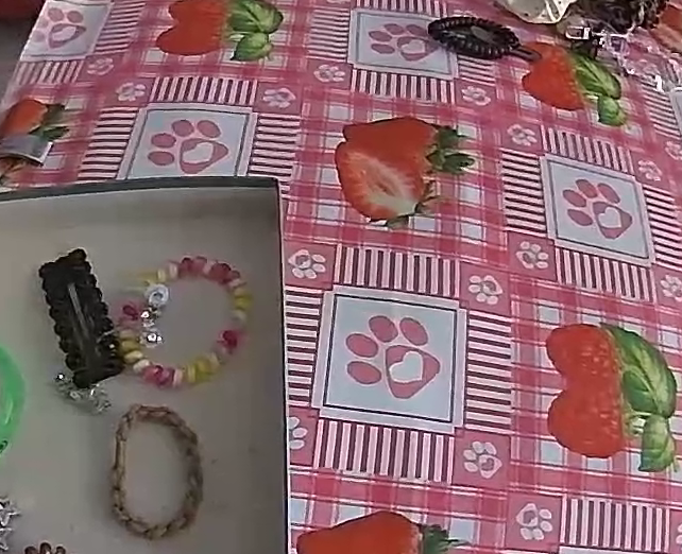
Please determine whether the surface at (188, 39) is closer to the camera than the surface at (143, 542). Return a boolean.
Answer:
false
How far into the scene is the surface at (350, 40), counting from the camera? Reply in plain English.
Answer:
About 0.451m.
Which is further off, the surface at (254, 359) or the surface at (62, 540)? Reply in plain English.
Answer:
I'd go with the surface at (254, 359).
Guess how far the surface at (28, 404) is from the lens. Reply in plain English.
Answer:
The depth is 0.294m.
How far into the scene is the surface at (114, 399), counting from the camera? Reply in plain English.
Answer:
Close to 0.300m.
